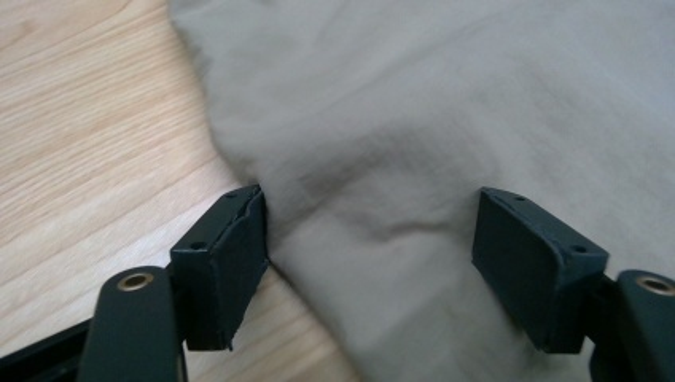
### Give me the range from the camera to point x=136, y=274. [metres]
0.067 metres

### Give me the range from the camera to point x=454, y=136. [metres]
0.113 metres

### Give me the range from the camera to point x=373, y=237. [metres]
0.097 metres

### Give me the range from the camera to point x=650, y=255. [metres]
0.098 metres

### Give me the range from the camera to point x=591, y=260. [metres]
0.065 metres

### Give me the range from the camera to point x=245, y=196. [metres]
0.089 metres

